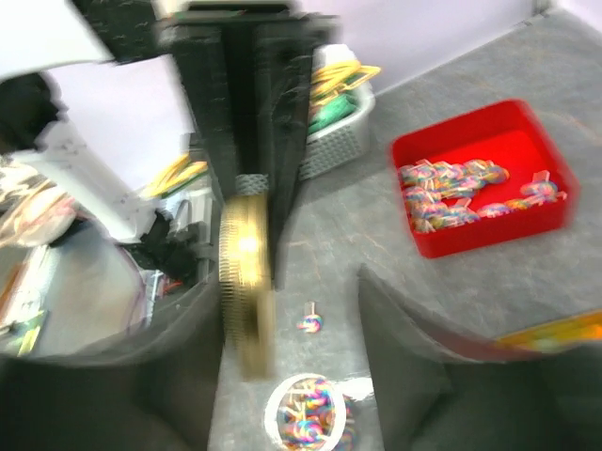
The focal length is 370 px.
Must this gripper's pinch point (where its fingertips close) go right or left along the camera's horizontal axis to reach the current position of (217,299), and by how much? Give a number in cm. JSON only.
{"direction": "left", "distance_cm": 2.3}

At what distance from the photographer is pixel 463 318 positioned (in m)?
0.423

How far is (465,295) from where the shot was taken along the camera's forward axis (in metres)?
0.437

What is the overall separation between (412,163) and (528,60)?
265mm

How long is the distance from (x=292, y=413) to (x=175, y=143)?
660 mm

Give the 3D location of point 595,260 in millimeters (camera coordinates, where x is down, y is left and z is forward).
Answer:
(37, -322, 395)

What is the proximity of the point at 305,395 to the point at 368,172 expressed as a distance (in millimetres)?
365

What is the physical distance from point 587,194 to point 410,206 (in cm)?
20.7

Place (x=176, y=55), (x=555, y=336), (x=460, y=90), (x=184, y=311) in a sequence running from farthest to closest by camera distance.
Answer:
(x=460, y=90)
(x=555, y=336)
(x=176, y=55)
(x=184, y=311)

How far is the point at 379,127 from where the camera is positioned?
0.670 meters

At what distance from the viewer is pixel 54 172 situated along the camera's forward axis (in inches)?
16.94

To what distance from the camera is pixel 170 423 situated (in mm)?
66

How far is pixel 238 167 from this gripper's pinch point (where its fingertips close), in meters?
0.062

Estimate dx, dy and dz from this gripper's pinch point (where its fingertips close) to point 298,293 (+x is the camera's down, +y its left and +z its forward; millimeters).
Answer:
(79, -1, 396)

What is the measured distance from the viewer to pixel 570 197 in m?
0.394

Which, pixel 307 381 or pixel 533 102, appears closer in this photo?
pixel 307 381

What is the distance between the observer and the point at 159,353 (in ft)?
0.225

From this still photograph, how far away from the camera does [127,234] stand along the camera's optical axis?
534 mm

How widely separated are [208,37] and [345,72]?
480mm

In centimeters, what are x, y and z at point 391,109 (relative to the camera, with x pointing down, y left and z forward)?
(-21.8, -17.2, 68.2)

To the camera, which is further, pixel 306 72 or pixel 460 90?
pixel 460 90

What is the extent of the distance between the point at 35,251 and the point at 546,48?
4.083 ft

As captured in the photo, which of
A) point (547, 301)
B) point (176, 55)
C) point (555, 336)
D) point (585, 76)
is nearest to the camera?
point (176, 55)

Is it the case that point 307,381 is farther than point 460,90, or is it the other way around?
point 460,90

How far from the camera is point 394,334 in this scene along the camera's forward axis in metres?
0.083

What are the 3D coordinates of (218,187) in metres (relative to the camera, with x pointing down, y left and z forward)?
(-0.019, 0.038, 0.176)

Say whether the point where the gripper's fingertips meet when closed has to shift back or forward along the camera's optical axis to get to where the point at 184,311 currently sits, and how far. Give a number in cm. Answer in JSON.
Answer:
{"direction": "back", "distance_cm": 5.0}
